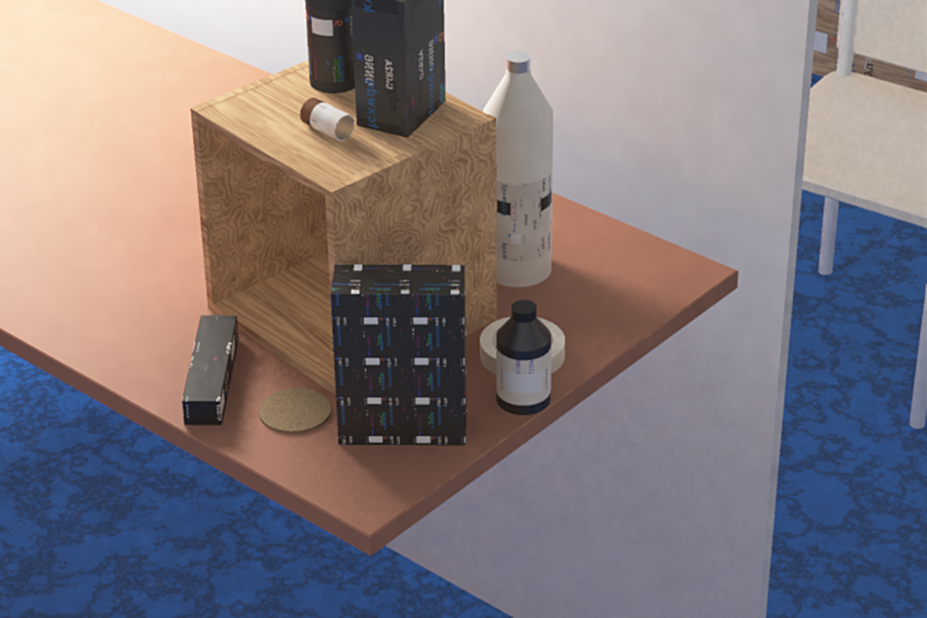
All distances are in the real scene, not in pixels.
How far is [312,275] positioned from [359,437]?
0.35 metres

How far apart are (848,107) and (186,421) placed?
2001 mm

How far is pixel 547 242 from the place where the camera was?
9.566ft

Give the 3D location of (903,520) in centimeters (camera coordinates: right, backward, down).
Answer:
(77.7, -399.8, 37.4)

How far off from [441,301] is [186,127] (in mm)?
877

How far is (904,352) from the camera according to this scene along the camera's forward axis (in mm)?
4426

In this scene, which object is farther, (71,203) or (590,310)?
(71,203)

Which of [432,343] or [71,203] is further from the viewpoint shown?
[71,203]

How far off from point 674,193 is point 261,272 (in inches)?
23.56

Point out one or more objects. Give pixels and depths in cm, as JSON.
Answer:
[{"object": "battery", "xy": [327, 119], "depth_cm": 264.9}]

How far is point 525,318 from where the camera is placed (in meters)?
2.64

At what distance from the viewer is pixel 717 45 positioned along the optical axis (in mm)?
2950

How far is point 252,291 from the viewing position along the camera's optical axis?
9.525 feet

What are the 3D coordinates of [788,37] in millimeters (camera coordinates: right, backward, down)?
(411, -2866, -344)

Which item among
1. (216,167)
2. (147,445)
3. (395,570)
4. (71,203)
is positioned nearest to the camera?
(216,167)

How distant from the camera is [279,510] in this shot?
4.04 metres

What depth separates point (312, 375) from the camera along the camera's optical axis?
275.7 centimetres

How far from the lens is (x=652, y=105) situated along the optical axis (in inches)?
121.03
